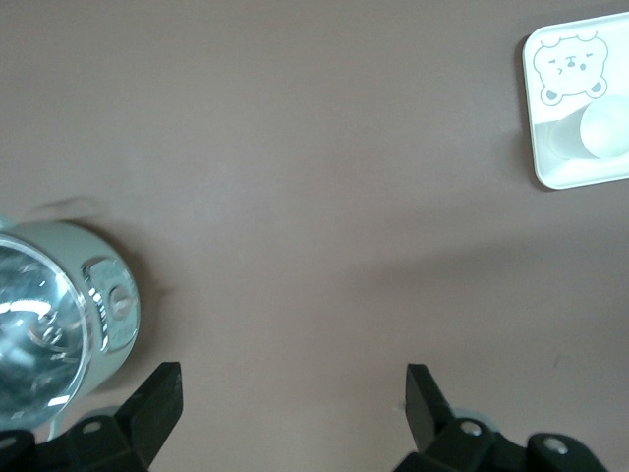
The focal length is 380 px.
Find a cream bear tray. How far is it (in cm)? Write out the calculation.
Location: (575, 61)
Opposite edges: (574, 22), (591, 182)
Apparent size = sqrt((591 - 574)**2 + (182 - 22)**2) = 161 px
True size ~ 22.1 cm
Depth = focal length * true size / apparent size = 380 * 22.1 / 161 = 52.2 cm
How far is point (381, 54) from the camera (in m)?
0.528
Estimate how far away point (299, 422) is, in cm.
57.9
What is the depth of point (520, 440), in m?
0.578
